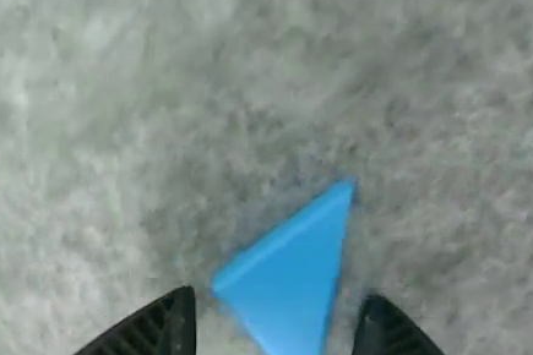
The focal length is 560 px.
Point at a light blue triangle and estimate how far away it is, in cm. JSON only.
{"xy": [289, 287], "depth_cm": 11.0}
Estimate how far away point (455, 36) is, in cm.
9.8
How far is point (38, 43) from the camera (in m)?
0.104
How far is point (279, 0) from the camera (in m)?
0.098
